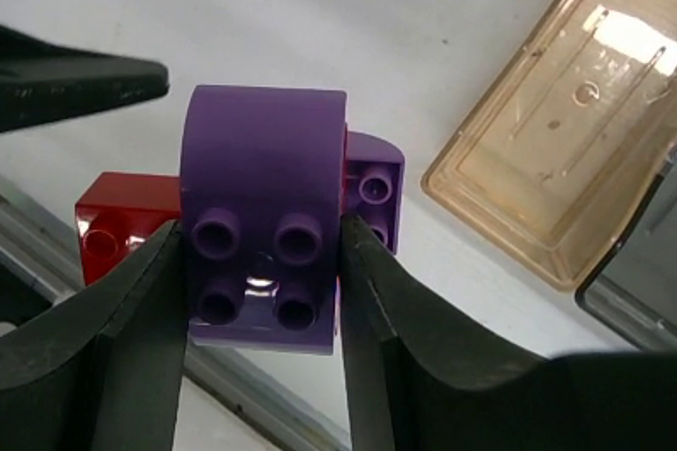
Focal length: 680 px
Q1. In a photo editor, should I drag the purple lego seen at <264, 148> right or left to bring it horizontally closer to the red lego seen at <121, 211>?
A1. Left

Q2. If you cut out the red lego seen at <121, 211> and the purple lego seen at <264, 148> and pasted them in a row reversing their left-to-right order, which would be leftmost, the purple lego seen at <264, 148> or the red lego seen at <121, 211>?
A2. The purple lego

